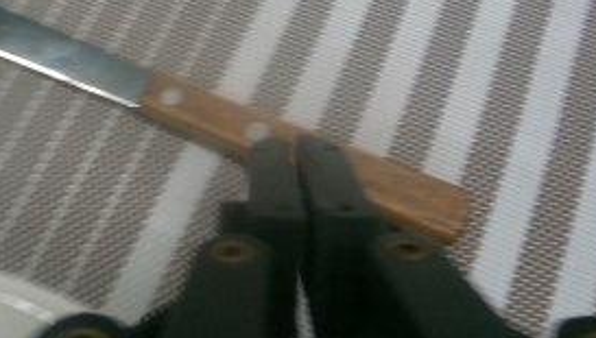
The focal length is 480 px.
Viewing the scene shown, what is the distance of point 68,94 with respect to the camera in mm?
144

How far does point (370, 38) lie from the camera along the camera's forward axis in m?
0.159

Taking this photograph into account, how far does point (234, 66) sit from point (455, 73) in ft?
0.234

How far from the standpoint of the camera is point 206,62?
15.1cm

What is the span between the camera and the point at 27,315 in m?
0.095

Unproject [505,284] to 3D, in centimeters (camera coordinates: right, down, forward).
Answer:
(5.8, 3.2, 14.2)

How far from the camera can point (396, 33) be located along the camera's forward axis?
0.525 ft

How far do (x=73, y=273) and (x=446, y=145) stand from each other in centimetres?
11.7

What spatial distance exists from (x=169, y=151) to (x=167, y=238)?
26 millimetres

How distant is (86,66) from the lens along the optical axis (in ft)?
0.478

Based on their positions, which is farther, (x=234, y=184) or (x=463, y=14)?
(x=463, y=14)

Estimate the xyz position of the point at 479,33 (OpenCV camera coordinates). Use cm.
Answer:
(6.0, -4.5, 16.3)

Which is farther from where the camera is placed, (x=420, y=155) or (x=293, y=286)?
(x=420, y=155)

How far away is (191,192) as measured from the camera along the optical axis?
0.458ft

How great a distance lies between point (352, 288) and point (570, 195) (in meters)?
0.103

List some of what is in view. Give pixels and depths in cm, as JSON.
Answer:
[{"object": "striped mat", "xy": [496, 51], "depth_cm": 16.2}]

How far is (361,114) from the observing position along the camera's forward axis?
0.151 metres

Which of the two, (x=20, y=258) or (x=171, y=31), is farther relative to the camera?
(x=171, y=31)
